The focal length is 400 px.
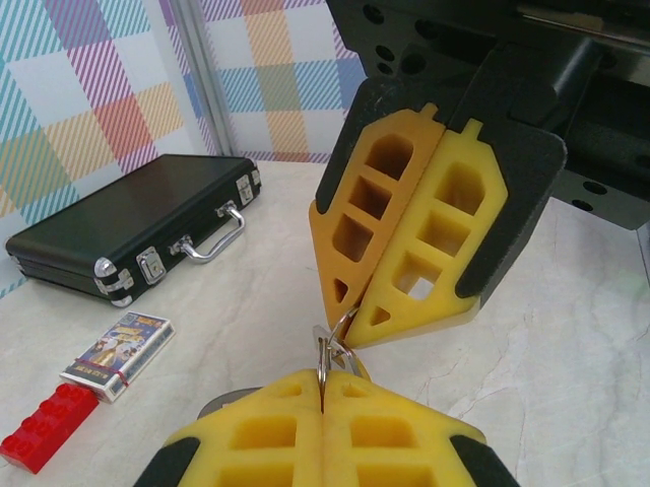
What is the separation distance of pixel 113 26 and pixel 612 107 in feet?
2.511

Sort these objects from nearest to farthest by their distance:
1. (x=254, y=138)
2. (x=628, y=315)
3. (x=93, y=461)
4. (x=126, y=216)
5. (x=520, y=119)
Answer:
(x=520, y=119) → (x=93, y=461) → (x=628, y=315) → (x=126, y=216) → (x=254, y=138)

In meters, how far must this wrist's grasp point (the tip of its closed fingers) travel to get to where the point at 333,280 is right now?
0.030

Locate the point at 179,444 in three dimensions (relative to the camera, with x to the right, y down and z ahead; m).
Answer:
(-0.022, 0.032, 0.063)

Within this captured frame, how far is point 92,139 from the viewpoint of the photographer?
2.109 feet

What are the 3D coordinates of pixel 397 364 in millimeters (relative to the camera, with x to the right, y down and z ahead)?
(66, 101, 334)

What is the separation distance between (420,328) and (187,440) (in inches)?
2.32

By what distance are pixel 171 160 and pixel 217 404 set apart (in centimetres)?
46.4

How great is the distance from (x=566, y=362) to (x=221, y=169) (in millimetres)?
486

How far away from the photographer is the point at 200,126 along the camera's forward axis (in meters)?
0.851

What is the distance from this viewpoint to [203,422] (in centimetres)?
6.9

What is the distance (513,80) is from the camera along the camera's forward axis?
8.4cm

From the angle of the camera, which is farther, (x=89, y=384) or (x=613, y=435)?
(x=89, y=384)

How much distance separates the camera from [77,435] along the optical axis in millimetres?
323

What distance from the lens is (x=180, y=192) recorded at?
0.547m

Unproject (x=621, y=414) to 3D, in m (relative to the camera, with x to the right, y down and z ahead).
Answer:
(0.206, 0.116, 0.270)

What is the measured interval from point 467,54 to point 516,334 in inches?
11.96

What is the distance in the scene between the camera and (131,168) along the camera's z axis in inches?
28.02

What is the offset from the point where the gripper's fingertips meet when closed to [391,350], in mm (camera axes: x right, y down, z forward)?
(62, 57, 255)

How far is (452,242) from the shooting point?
0.099 meters

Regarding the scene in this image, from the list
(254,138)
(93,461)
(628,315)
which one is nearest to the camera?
(93,461)

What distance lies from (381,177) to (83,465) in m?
0.335

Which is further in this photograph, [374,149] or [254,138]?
[254,138]

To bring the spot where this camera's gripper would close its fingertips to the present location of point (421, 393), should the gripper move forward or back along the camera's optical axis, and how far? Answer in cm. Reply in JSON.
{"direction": "forward", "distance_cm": 21.5}

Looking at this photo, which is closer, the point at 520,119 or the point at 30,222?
the point at 520,119

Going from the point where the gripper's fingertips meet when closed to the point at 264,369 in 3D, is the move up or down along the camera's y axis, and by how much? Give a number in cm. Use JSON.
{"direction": "down", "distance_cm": 7.5}

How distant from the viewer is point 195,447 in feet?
0.204
